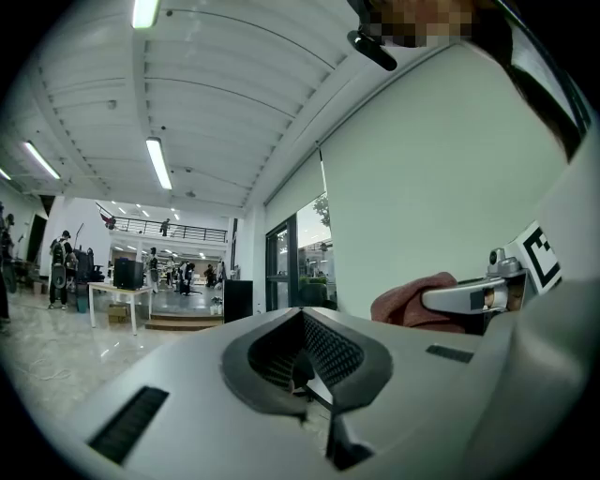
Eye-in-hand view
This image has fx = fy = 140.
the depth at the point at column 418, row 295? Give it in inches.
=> 6in
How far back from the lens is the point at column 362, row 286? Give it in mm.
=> 910mm
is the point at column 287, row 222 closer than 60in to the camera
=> no
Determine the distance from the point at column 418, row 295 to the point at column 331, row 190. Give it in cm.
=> 125cm
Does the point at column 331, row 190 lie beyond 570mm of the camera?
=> yes
